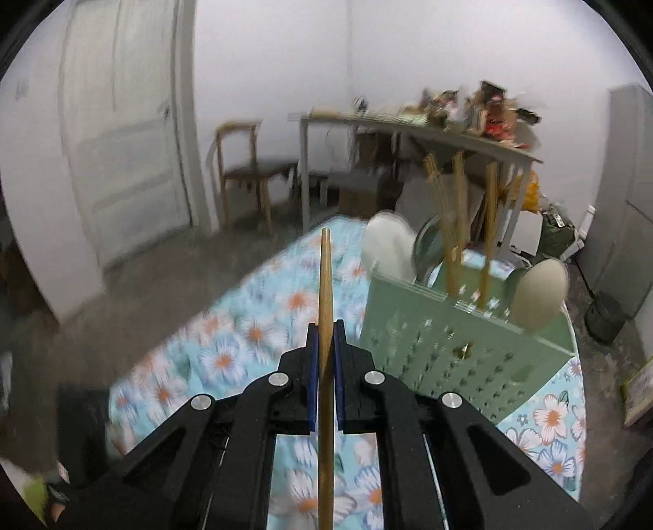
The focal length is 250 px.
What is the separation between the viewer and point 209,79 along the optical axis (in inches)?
42.13

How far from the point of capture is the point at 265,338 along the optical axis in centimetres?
28.5

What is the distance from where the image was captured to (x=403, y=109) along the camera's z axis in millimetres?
1483

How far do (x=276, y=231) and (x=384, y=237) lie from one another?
1.425m

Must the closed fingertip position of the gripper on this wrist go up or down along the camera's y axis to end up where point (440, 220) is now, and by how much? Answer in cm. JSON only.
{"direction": "up", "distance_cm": 7.7}

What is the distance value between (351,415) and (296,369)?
1.22 inches

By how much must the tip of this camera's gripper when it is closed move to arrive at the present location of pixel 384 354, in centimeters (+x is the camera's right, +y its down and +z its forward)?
(5.6, 4.3, 9.3)

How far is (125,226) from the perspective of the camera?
126.0cm

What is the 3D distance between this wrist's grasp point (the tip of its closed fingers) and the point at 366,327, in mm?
99

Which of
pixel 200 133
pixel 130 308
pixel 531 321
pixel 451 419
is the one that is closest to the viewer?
pixel 451 419

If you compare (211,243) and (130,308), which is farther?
(211,243)

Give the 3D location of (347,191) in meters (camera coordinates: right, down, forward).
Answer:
(0.135, -0.445, 1.378)

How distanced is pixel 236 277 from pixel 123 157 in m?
1.094

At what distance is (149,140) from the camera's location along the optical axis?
1159 mm

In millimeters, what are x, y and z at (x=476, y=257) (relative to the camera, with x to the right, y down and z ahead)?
(293, -24, 418)

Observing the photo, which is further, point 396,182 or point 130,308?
point 396,182

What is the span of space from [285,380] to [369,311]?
13.6 cm

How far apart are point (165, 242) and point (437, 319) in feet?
5.854

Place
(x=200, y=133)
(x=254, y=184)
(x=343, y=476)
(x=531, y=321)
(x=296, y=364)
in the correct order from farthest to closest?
(x=254, y=184) → (x=200, y=133) → (x=343, y=476) → (x=531, y=321) → (x=296, y=364)

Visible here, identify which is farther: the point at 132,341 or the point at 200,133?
the point at 200,133

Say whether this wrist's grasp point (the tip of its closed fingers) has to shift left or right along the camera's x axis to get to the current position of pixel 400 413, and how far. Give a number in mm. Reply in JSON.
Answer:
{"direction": "right", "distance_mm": 21}

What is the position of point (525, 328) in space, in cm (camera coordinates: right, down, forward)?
(14.1, 4.1, 13.0)

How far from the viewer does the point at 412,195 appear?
1319 mm

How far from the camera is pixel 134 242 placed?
53.31 inches

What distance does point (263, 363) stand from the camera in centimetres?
26.2

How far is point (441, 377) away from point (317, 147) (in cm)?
221.5

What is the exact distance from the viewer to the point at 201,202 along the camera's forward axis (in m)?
1.524
